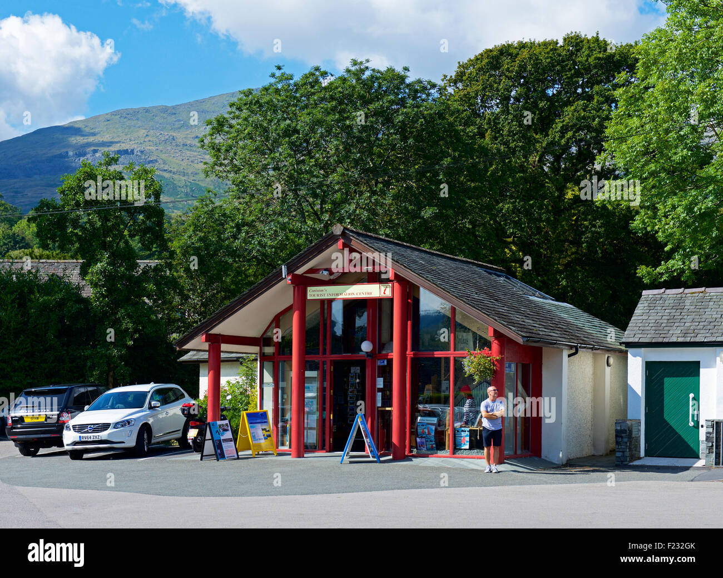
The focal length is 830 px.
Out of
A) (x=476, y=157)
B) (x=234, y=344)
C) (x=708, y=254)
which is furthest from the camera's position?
(x=476, y=157)

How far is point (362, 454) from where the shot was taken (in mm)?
19031

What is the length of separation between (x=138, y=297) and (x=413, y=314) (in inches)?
632

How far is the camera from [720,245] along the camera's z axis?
2819 centimetres

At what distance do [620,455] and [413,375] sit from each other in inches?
199

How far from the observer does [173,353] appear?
122ft

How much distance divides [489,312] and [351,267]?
387 cm

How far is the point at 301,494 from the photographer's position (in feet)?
44.1

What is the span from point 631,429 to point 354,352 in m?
6.81

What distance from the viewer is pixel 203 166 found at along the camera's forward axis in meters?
38.1

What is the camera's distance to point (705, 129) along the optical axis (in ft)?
91.3

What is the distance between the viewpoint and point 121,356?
3175cm

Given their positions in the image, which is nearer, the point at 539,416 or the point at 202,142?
the point at 539,416

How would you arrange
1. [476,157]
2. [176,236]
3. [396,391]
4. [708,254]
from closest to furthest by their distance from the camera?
[396,391] → [708,254] → [476,157] → [176,236]

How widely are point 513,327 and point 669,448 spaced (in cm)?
542

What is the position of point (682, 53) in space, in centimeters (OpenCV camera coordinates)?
(1080, -791, 2775)

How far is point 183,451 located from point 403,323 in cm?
745

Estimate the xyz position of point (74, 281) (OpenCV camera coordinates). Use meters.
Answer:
(-14.17, -0.38, 40.69)

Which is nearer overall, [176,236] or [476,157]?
[476,157]

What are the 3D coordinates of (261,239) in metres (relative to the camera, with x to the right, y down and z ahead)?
(-3.97, -1.97, 32.78)

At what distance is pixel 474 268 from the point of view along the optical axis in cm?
2464

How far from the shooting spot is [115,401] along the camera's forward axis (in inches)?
872

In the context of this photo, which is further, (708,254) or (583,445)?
(708,254)
